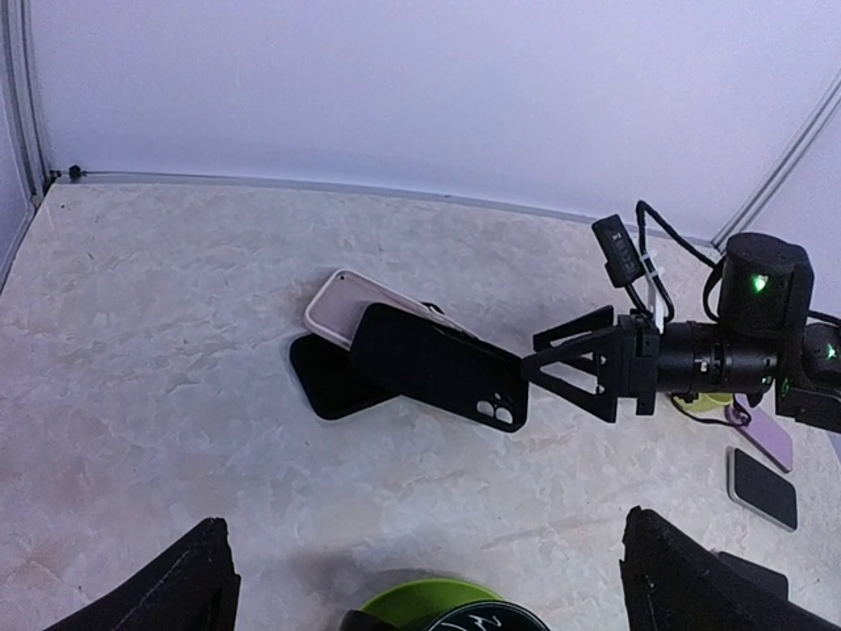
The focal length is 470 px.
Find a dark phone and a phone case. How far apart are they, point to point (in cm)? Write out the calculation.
Dark phone: pixel (754, 487), depth ≈ 42.7 cm
Phone case: pixel (430, 362), depth ≈ 37.3 cm
Gap in the image plane ≈ 42.3 cm
Depth gap = 42.7 - 37.3 = 5.4 cm
Total distance = sqrt(gap in the image plane^2 + depth gap^2) = sqrt(42.3^2 + 5.4^2) = 42.6 cm
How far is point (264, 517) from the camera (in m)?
0.28
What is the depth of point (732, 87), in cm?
54.3
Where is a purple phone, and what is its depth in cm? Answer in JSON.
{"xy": [764, 430], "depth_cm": 49.7}
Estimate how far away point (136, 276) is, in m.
0.37
